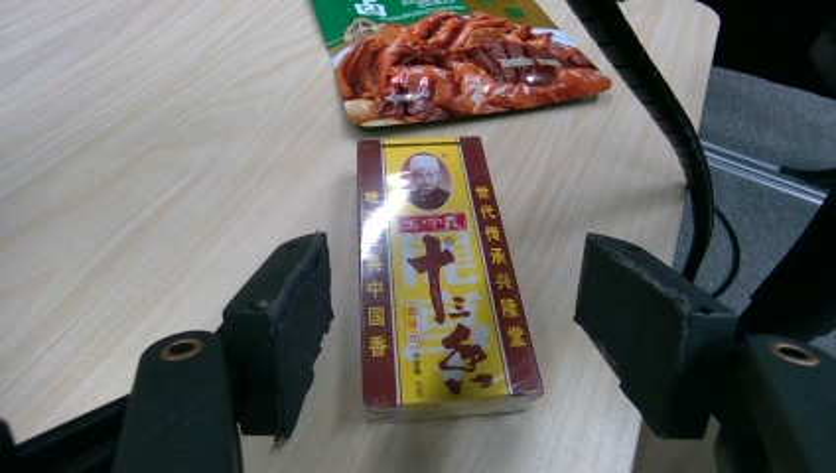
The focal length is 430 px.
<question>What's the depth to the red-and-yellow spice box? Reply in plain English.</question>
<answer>That's 143 mm.</answer>
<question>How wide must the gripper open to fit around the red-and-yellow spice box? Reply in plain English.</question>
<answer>57 mm, roughly.</answer>
